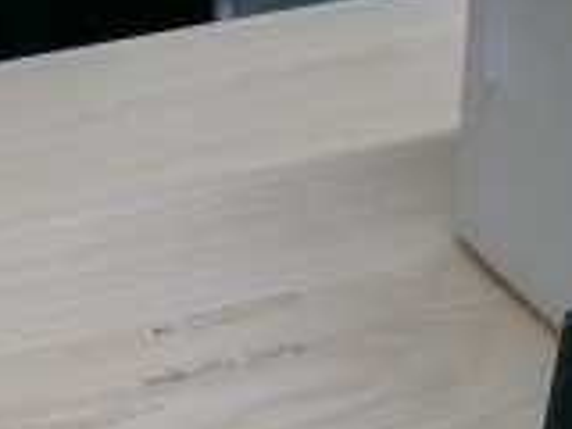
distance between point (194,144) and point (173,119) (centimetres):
3.3
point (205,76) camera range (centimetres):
46.0
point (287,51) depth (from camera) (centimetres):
48.5
